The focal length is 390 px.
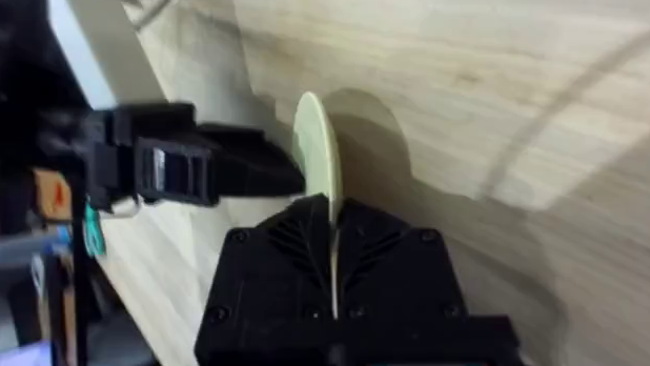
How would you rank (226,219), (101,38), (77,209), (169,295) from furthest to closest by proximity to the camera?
(77,209), (169,295), (226,219), (101,38)

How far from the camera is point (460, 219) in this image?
20.3 centimetres

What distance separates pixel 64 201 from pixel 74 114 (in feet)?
3.479

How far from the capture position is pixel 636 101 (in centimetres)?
14.5

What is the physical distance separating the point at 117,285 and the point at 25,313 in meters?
2.212

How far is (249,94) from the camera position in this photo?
1.058 feet

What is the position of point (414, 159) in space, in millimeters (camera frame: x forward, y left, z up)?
(218, -51, 13)

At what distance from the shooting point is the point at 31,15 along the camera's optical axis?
252 millimetres

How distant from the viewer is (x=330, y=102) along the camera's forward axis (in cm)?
25.8

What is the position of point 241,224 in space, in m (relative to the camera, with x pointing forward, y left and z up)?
(0.360, 0.078, -0.039)

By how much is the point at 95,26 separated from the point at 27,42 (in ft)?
0.171

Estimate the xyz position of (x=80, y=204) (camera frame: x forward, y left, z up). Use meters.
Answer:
(1.065, 0.670, -0.059)

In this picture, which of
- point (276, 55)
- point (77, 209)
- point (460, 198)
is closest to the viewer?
point (460, 198)

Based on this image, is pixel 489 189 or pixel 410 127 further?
pixel 410 127

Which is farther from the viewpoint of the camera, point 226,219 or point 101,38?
point 226,219

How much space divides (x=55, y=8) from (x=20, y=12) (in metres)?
0.032

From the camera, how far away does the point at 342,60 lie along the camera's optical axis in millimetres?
246

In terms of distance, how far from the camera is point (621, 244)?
0.509 ft

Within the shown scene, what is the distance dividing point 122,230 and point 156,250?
0.435 ft

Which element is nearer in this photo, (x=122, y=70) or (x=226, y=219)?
(x=122, y=70)

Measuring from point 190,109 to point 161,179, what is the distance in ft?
0.251

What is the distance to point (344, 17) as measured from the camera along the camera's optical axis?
240 millimetres

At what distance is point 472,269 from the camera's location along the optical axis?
0.665 ft
